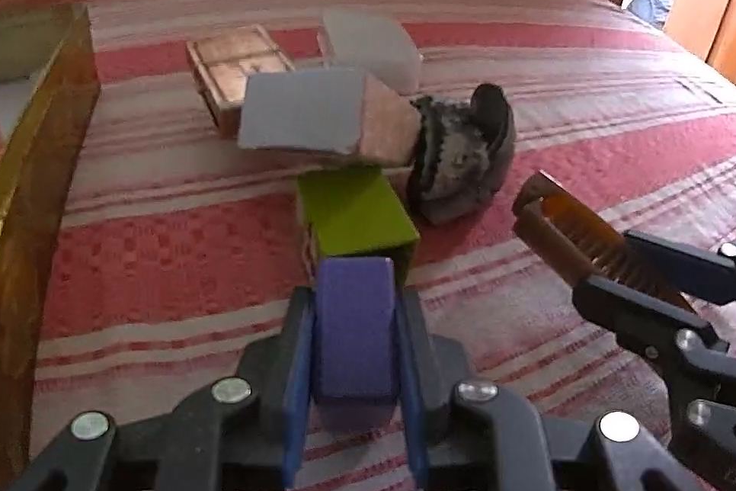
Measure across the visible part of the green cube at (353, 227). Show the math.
True span ≈ 3.4 cm
Edges: (306, 234), (410, 220)
Span in the image = √((410 - 306)² + (234 - 220)²) = 105 px
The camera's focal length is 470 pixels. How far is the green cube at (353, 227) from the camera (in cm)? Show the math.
Distance from the camera = focal length × true span / span in the image = 470 × 3.4 / 105 = 15.2 cm
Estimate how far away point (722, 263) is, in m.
0.126
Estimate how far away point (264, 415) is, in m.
0.074
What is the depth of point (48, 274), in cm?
14.8
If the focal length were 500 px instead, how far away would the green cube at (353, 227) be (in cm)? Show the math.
Distance from the camera = focal length × true span / span in the image = 500 × 3.4 / 105 = 16.2 cm
